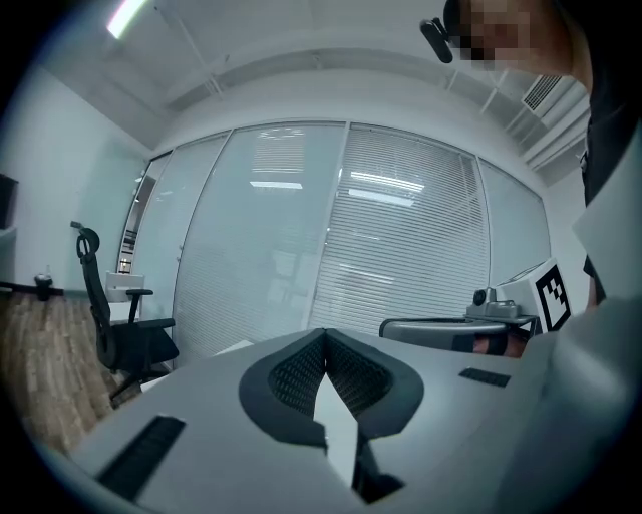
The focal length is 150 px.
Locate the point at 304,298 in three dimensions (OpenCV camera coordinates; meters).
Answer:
(-0.091, 0.230, 0.786)

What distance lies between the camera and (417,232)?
2.524ft

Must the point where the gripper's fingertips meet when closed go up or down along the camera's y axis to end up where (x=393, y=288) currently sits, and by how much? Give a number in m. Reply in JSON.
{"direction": "down", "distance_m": 0.119}

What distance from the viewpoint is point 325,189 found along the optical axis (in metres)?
0.870

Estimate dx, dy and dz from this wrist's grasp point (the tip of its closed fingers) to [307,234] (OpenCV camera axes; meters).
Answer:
(-0.086, -0.173, 0.729)

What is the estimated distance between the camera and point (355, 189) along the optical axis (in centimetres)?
85.2

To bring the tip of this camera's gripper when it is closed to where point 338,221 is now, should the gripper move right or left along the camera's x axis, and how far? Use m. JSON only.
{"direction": "right", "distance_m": 0.088}

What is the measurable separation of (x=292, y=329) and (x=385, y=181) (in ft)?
3.381

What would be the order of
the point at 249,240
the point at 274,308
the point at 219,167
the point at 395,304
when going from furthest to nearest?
the point at 219,167
the point at 249,240
the point at 274,308
the point at 395,304

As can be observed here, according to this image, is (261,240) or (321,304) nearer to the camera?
(321,304)

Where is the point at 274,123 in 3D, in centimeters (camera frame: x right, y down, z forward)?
(-40.3, -113.0, 102.4)

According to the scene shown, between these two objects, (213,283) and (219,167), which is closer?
(213,283)

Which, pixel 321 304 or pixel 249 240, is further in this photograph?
pixel 249 240

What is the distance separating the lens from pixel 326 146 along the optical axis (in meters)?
0.929

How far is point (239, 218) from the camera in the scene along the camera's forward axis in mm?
917

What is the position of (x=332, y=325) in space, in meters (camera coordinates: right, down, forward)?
(0.058, 0.366, 0.745)

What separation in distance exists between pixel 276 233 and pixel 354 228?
0.451m

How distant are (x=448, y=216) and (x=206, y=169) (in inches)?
75.63

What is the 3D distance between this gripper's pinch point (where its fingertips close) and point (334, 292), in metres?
0.681

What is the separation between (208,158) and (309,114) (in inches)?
39.54

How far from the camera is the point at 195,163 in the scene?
110.5 cm

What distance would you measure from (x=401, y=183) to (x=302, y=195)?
62.4 cm

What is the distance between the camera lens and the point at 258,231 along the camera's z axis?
88.3 cm

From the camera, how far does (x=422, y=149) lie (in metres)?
0.849

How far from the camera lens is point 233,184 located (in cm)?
97.5

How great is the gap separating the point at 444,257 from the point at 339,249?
0.615 m

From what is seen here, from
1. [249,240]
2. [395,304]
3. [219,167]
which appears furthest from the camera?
[219,167]
